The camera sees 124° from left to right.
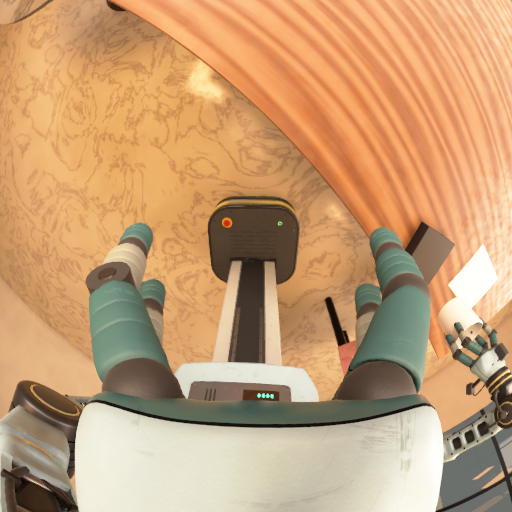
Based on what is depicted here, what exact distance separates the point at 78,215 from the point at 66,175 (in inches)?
11.85

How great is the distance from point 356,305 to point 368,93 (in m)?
0.494

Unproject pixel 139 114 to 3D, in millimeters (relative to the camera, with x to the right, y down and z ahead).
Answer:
(-637, -774, 1021)

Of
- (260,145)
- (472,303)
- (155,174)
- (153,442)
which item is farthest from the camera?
(155,174)

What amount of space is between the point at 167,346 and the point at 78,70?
227.7 cm

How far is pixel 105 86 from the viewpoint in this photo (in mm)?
912

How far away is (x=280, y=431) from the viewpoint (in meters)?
0.028

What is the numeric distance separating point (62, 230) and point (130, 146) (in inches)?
36.28

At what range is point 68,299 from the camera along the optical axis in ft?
5.711

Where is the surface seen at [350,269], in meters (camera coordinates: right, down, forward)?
(0.626, 0.089, 1.478)

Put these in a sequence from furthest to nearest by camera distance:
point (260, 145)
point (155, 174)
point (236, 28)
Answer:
point (155, 174) → point (260, 145) → point (236, 28)

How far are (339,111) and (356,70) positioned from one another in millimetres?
109

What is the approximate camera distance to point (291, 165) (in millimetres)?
1168

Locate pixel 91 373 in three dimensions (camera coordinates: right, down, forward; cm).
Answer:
(-199.9, 142.8, 213.2)

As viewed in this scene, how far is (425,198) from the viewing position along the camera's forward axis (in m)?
0.493

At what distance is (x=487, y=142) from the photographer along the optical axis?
38.5 centimetres

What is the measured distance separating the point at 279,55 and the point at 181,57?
0.910 m

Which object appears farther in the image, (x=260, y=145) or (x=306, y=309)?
(x=306, y=309)

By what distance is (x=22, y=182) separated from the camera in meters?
1.163

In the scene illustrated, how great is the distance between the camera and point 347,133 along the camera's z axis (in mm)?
435

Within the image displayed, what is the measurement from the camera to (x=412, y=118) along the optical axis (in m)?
0.398

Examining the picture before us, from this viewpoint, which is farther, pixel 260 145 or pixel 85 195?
pixel 85 195

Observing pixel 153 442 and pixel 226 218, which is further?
pixel 226 218
